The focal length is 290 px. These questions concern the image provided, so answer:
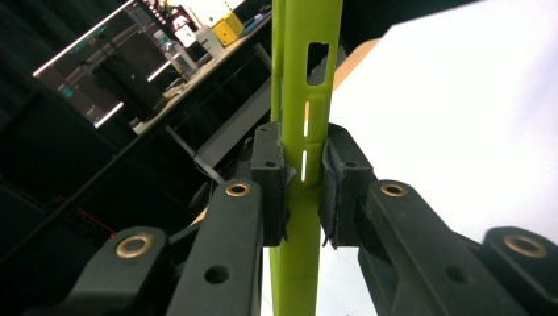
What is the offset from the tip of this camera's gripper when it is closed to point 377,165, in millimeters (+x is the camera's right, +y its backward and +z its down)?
(105, -222, 6)

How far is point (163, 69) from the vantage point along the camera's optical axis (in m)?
1.553

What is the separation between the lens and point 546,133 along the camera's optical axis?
9.52 inches

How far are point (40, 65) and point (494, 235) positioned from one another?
5.797 ft

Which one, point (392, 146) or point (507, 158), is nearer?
point (507, 158)

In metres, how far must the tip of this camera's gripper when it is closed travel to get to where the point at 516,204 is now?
0.204

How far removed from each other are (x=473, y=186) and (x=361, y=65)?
0.371 meters

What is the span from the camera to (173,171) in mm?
1777

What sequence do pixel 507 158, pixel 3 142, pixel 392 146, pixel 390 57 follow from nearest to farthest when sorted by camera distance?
1. pixel 507 158
2. pixel 392 146
3. pixel 390 57
4. pixel 3 142

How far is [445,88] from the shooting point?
1.181 ft

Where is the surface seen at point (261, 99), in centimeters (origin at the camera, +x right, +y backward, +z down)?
(-11.8, -190.6, -39.1)

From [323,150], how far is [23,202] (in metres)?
1.830

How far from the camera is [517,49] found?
0.336m

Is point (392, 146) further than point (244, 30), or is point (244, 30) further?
point (244, 30)

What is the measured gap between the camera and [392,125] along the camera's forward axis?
0.369m

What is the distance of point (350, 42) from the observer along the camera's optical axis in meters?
1.474

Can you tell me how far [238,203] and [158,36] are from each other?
1.419 m

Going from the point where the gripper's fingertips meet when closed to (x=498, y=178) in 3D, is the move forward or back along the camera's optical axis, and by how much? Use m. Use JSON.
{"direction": "forward", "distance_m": 0.127}

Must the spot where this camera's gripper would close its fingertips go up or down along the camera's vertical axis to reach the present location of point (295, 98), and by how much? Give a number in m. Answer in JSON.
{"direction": "up", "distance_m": 0.021}

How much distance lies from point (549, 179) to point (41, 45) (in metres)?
2.150

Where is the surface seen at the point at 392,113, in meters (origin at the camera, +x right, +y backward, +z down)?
(0.155, -0.387, -0.060)

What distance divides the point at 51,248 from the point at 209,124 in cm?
100.3

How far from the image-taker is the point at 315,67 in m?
0.088

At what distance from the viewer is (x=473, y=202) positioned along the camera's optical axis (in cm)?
23.7

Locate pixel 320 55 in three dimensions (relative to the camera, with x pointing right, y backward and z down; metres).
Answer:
(0.013, -0.086, -0.031)

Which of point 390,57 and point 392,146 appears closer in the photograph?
point 392,146

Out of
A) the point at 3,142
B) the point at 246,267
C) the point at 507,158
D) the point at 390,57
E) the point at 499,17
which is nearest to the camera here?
the point at 246,267
